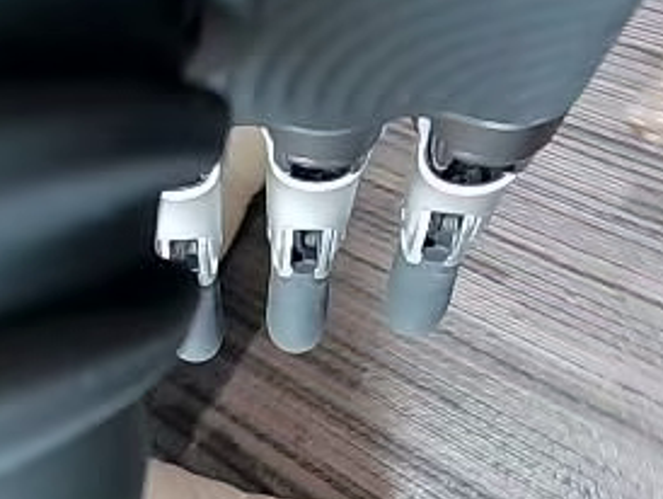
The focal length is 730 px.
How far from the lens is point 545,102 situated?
100mm

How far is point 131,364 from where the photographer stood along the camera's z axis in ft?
0.200

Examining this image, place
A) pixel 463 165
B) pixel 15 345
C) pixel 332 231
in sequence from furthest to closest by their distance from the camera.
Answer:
pixel 332 231
pixel 463 165
pixel 15 345

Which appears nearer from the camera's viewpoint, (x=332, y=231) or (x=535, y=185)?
(x=332, y=231)

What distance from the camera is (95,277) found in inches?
2.33

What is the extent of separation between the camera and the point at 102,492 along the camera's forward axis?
2.58 inches

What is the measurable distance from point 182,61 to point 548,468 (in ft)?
1.797

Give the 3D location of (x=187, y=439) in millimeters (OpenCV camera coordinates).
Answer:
(-133, 176, 655)

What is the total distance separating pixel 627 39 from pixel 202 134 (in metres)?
0.621

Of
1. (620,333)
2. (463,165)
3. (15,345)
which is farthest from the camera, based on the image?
(620,333)

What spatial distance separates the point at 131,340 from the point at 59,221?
13 mm

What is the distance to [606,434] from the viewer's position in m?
0.545

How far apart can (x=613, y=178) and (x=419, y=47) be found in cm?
55.0

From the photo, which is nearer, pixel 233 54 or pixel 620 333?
pixel 233 54

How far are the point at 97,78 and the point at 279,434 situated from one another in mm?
600

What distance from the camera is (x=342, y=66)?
8.4 centimetres

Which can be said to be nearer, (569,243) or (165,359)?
(165,359)

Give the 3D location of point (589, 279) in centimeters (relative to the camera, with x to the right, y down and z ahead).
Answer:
(19.1, 2.6, 58.1)

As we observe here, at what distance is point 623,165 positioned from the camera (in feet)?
1.960

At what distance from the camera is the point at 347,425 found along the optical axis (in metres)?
0.609

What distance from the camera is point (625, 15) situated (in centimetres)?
9.1

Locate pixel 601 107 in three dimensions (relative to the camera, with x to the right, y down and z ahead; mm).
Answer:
(201, -101, 616)

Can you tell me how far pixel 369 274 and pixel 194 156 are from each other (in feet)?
1.901
